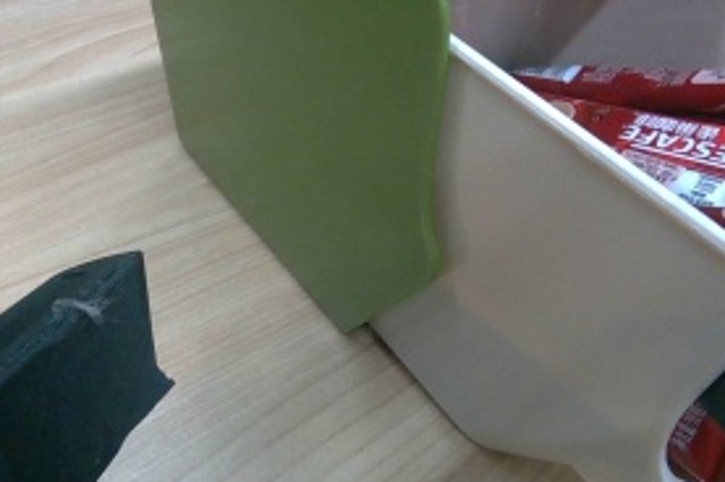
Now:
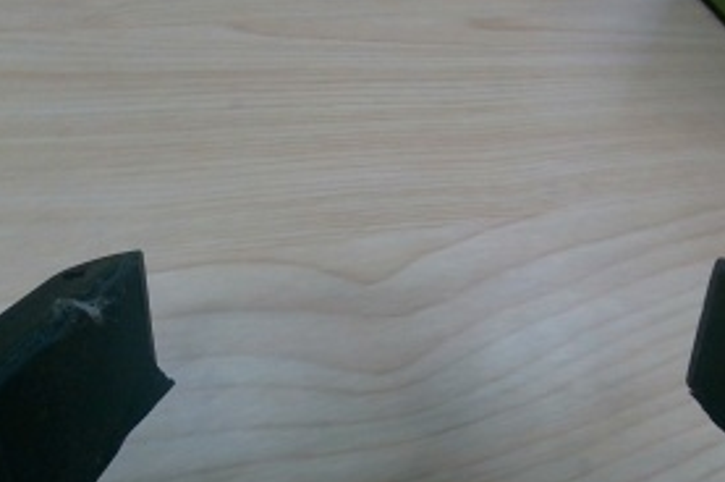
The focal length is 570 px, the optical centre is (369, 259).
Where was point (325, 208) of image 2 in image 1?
out of view
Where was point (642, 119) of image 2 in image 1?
hidden
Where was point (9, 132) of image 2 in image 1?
out of view
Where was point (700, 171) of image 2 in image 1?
[158, 433]
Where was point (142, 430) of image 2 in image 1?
out of view
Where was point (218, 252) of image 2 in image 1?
out of view
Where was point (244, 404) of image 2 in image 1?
out of view
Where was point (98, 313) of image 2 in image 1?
on the gripper
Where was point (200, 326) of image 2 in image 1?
out of view
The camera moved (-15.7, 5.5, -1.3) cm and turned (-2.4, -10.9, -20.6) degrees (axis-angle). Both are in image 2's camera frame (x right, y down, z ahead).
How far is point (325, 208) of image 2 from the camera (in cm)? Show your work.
Match in image 1: out of view, so can't triangulate
Depth by eye ≈ 16.4 cm
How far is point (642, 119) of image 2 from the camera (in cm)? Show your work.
Match in image 1: hidden, so can't triangulate
Depth by eye ≈ 20.5 cm
